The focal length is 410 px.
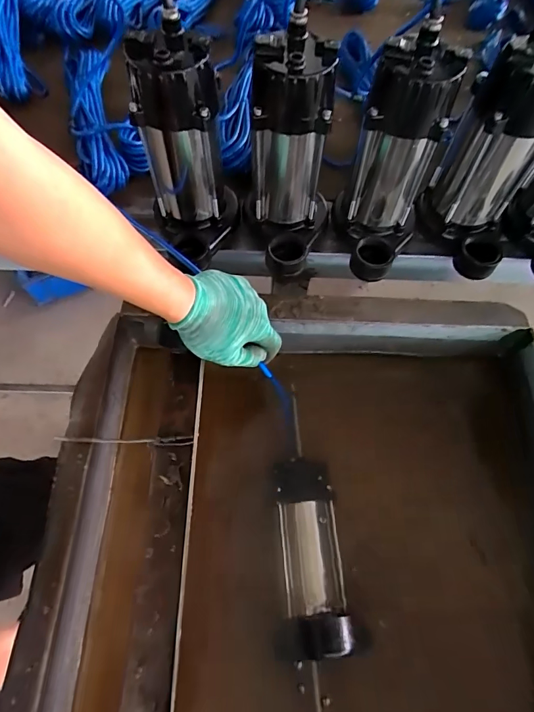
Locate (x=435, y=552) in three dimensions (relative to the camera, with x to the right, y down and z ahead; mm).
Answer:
(222, 259, 544)

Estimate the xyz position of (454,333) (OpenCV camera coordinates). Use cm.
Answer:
(26.3, -3.1, 57.9)

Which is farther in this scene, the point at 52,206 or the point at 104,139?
the point at 104,139

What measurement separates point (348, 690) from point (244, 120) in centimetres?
87.2

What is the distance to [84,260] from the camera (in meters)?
0.32

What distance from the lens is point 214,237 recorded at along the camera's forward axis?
580 mm

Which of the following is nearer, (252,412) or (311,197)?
(311,197)

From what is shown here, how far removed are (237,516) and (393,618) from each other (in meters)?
0.23

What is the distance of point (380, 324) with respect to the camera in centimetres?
56.1

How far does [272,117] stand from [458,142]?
0.26 metres

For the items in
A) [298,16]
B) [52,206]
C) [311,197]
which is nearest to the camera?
[52,206]

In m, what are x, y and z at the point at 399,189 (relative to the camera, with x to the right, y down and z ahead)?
(0.173, -0.217, 0.538)

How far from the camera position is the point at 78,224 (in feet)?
0.99

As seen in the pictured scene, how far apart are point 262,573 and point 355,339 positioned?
13.52 inches

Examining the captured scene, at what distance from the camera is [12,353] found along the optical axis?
1441 millimetres

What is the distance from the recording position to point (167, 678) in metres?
0.36

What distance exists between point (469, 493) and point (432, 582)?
126 mm

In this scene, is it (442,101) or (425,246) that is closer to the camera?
(442,101)

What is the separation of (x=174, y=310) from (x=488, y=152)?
416 millimetres

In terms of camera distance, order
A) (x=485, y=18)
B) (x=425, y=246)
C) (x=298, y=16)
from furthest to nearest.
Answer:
(x=485, y=18)
(x=425, y=246)
(x=298, y=16)

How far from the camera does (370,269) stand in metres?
0.55

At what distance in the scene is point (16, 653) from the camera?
1.229 ft

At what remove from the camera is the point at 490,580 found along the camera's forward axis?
507 millimetres
